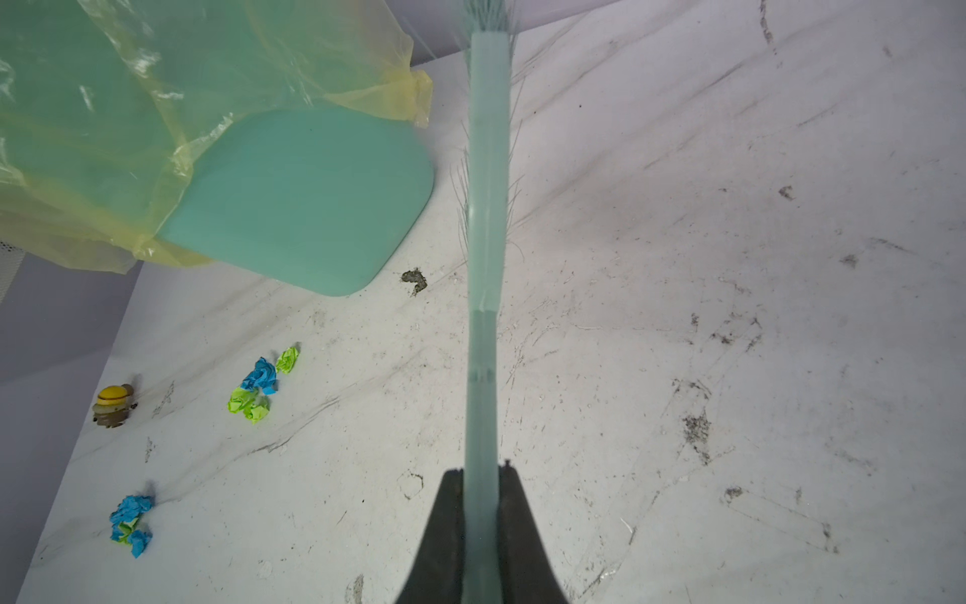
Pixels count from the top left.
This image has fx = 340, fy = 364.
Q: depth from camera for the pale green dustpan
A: Roughly 245 millimeters
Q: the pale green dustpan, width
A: Roughly 178 millimeters
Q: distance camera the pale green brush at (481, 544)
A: Roughly 73 millimeters
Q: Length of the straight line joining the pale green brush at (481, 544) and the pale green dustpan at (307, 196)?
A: Roughly 241 millimeters
